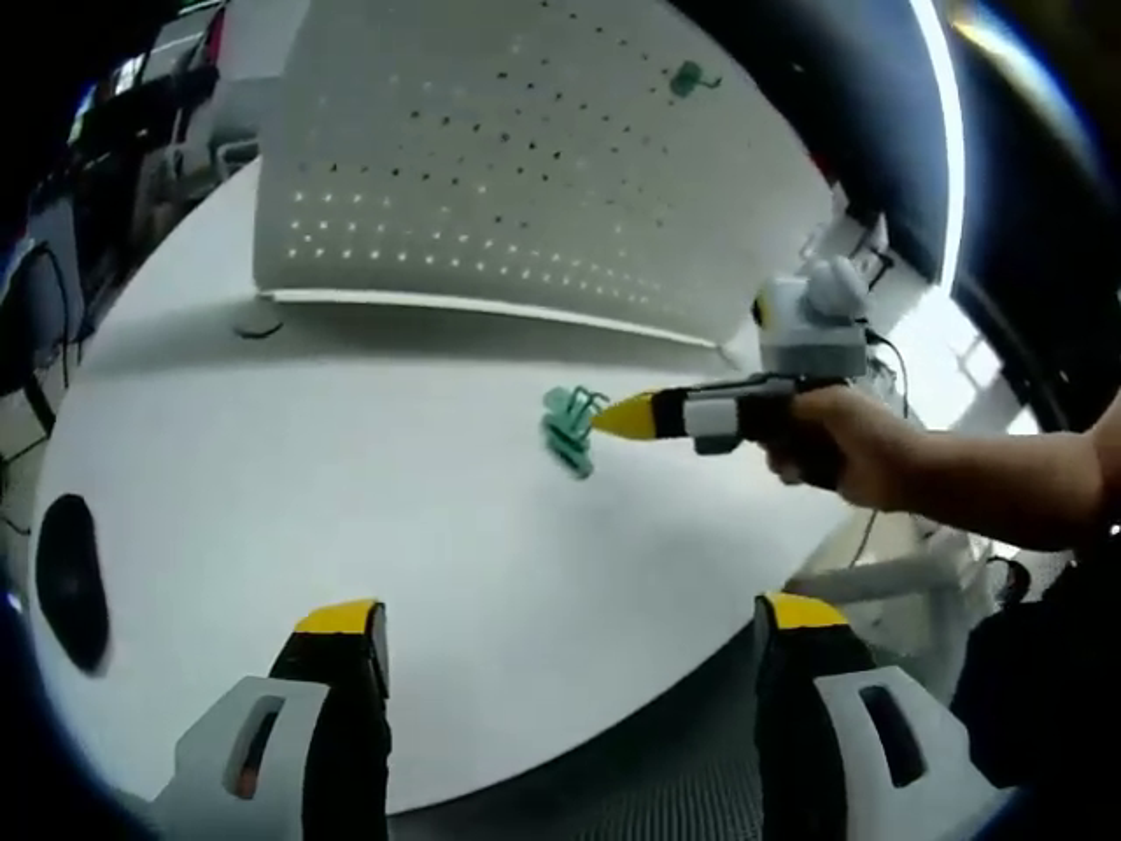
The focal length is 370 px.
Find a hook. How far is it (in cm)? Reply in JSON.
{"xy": [570, 426], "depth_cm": 30.0}
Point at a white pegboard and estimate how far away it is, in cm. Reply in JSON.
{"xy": [508, 158], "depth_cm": 25.0}
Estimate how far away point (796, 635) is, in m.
0.073
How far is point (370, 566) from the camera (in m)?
0.170
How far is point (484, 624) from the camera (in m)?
0.178
